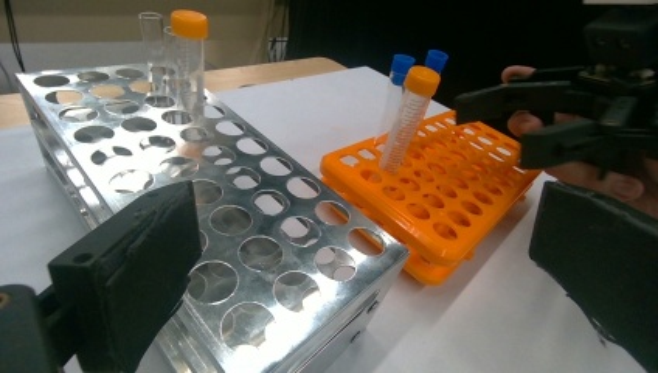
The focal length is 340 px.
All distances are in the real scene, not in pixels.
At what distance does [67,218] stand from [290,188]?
0.155m

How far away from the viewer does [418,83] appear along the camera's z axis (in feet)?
0.697

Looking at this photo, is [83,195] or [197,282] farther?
[83,195]

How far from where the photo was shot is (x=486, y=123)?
1.099 m

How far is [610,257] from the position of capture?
6.9cm

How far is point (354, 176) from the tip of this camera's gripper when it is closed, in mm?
140

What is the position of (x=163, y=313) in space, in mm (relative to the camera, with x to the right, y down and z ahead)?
(-35, 27, 71)

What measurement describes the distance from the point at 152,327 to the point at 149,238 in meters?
0.019

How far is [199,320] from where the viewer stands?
115 mm

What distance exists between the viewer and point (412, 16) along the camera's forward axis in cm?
119.1

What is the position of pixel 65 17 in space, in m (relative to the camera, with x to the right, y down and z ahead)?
(-0.933, -0.599, 1.187)

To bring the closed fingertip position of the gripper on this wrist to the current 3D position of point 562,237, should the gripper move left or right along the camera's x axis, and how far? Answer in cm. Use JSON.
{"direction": "right", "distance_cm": 4.6}

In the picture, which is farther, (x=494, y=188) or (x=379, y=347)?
(x=494, y=188)

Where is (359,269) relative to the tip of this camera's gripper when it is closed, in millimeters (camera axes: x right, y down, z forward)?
(4, 35, 39)

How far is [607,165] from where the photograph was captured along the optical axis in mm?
221

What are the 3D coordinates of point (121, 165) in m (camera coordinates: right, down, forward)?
(-0.102, -0.010, 0.166)

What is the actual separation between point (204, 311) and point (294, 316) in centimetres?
3.2

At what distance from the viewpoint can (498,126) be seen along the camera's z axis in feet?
3.559

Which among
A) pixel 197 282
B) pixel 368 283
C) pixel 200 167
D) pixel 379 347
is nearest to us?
pixel 197 282

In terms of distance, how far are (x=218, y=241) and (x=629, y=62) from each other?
11.11 inches

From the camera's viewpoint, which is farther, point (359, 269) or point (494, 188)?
point (494, 188)

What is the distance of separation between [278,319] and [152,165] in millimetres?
104

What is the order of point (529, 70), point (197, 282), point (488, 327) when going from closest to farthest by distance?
point (197, 282) < point (488, 327) < point (529, 70)

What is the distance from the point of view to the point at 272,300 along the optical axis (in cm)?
12.7

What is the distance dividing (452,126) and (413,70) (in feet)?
0.587

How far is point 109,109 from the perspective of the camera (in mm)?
202

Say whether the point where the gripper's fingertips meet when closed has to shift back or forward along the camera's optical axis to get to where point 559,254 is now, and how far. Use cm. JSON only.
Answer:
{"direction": "back", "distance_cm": 3.1}
